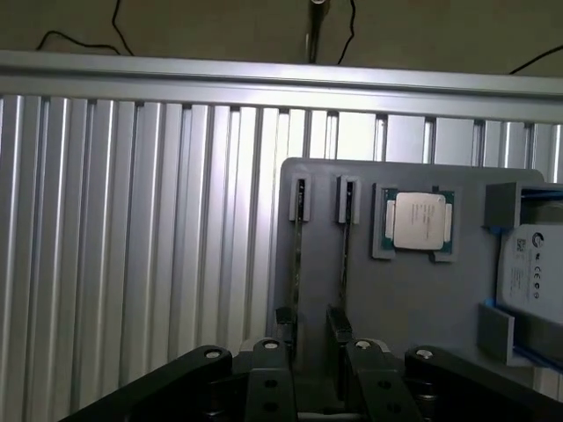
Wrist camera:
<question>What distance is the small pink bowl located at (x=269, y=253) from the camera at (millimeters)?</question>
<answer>There isn't a small pink bowl in this view.</answer>
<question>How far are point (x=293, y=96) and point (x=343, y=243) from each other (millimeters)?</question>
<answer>It comes to 126 mm.</answer>
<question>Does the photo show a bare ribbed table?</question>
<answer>yes</answer>
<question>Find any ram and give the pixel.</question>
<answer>(x=296, y=256)</answer>
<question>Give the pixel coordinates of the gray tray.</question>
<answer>(x=413, y=307)</answer>
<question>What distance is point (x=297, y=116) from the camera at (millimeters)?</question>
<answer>The camera is 282 mm from point (x=297, y=116).</answer>
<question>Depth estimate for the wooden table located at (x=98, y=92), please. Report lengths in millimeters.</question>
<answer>I can't see the wooden table here.</answer>
